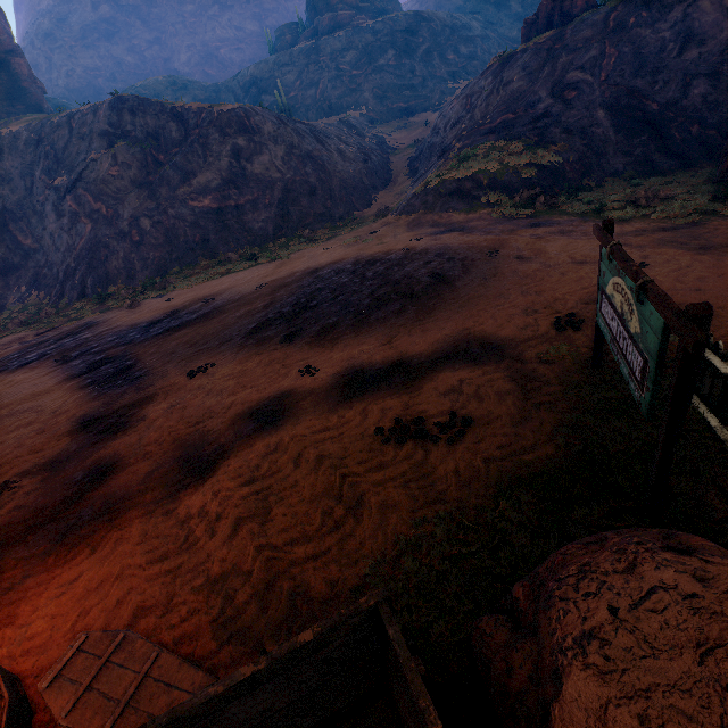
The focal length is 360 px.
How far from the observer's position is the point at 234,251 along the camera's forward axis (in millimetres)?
24859

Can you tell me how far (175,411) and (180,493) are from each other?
2.96 metres

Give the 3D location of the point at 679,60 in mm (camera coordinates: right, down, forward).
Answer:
(15636, -15017, 18031)

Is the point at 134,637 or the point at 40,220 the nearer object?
the point at 134,637

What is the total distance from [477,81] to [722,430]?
3193 cm

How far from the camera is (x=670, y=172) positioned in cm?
1673

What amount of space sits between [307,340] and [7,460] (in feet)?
24.0

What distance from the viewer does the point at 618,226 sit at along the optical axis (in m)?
12.0

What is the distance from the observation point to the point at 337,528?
4613 mm

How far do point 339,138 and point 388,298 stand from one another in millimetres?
31330

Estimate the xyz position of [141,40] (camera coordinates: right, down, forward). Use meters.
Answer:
(-42.73, -62.18, 69.94)

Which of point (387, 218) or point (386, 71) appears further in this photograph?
point (386, 71)

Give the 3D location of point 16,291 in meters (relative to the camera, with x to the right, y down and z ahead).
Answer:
(-26.39, -5.48, 27.64)

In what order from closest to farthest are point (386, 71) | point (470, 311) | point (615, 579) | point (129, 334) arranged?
1. point (615, 579)
2. point (470, 311)
3. point (129, 334)
4. point (386, 71)

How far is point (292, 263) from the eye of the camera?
19.5m

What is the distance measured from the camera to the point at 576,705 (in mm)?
1605

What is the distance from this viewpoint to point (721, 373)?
4191 millimetres

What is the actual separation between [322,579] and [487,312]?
7.01 meters

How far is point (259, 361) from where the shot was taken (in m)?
9.63

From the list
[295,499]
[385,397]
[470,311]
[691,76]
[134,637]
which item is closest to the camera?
[134,637]

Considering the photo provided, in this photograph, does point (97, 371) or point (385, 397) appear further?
point (97, 371)

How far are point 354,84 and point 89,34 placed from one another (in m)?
58.9

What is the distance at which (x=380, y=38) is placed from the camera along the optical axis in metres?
50.0
